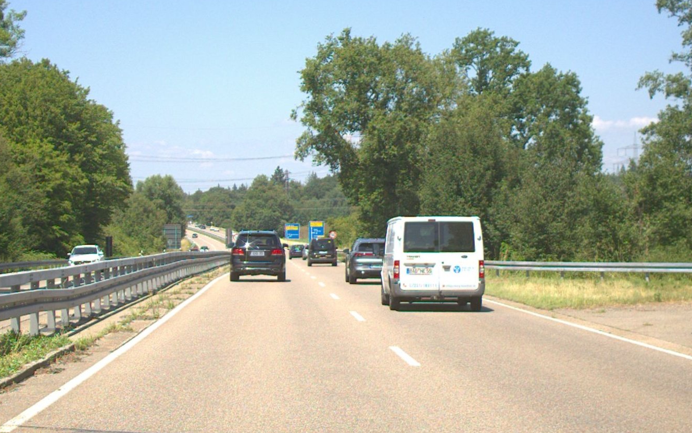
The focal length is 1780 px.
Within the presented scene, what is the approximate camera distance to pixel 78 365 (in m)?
20.7

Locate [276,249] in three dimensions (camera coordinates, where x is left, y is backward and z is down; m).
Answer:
(2.31, -59.71, 1.09)

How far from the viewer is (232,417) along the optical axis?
1468cm

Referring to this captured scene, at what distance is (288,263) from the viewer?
59.3 meters

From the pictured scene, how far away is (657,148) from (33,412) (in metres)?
61.6

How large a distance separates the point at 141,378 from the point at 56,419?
15.0ft

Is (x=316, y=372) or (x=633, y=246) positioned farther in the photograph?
(x=633, y=246)

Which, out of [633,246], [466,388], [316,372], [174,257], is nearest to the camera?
[466,388]

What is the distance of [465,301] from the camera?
1433 inches

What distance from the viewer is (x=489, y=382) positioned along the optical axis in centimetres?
1871

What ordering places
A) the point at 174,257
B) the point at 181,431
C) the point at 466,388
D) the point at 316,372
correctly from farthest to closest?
the point at 174,257
the point at 316,372
the point at 466,388
the point at 181,431

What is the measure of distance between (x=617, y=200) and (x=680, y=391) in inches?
2241

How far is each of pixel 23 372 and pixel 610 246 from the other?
2309 inches

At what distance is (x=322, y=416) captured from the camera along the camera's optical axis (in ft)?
48.6

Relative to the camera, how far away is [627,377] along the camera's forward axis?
19710 millimetres

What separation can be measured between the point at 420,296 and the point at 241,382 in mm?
17733

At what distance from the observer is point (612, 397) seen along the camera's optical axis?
1705 centimetres

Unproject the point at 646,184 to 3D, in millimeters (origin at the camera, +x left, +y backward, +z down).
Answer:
(-12733, -75965, -1363)

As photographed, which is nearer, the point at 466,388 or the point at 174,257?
the point at 466,388

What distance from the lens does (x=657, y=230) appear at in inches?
2959

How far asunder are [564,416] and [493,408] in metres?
0.87

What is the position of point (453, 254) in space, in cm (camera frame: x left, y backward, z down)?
(-216, -3583, 76)

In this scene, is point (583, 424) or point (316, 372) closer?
point (583, 424)
